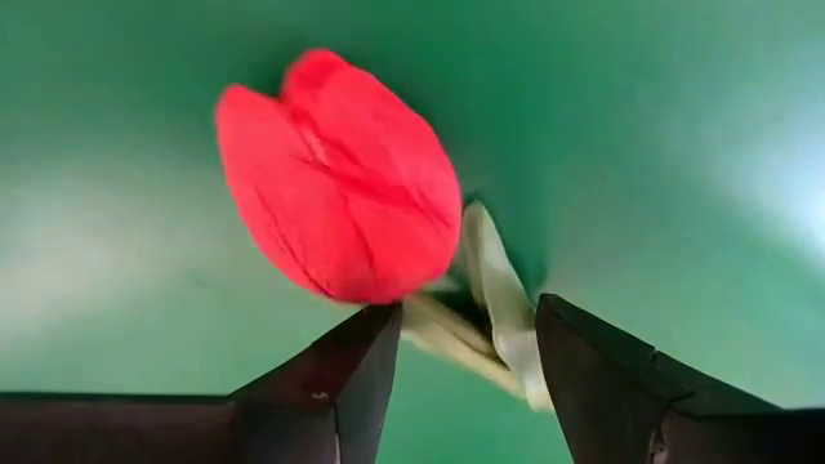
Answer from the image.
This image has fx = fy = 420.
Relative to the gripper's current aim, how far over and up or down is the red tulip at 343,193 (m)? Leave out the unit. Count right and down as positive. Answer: (-0.023, -0.036)
